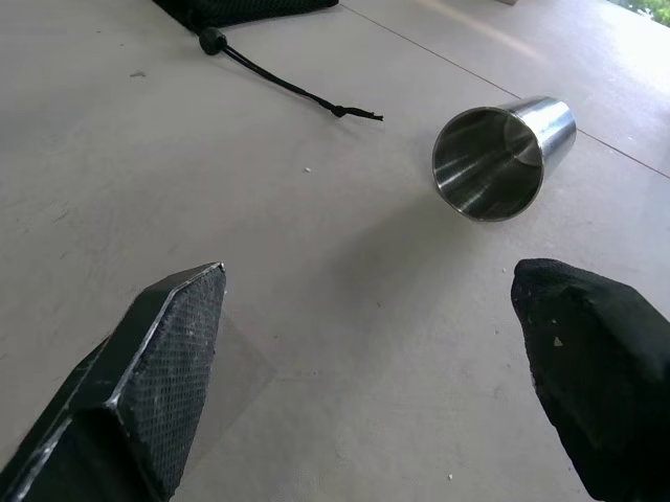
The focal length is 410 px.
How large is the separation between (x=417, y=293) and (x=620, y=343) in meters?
0.139

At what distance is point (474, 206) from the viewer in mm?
251

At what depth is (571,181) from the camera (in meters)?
0.293

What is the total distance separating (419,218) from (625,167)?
0.211 meters

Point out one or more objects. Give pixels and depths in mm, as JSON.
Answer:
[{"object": "shiny cup", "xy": [504, 157], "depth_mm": 281}]

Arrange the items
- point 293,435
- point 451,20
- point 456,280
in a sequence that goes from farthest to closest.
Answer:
point 451,20 > point 456,280 > point 293,435

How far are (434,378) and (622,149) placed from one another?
29.8 centimetres

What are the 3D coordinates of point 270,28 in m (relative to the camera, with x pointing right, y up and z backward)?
(-0.045, 0.166, -0.307)

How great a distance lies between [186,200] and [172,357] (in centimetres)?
13.7

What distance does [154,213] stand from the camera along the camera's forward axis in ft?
0.604

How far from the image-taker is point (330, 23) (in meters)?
0.341

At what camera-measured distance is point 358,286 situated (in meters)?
0.194

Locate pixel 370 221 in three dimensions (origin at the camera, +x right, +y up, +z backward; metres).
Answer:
(0.021, 0.016, -0.220)

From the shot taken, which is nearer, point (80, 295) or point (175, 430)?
point (175, 430)

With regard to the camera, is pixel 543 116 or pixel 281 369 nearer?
pixel 281 369

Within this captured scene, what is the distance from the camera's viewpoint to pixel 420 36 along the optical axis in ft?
1.228

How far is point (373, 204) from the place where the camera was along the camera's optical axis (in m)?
0.228

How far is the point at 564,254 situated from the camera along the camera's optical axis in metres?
0.246
